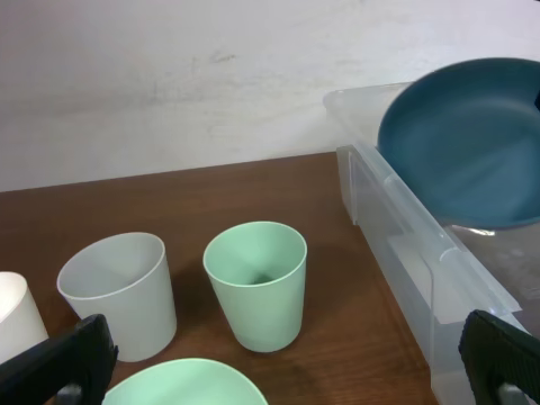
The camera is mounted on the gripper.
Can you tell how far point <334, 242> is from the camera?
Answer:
Depth: 0.407 m.
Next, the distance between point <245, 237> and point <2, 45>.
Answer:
0.499 m
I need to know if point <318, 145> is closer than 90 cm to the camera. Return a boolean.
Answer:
true
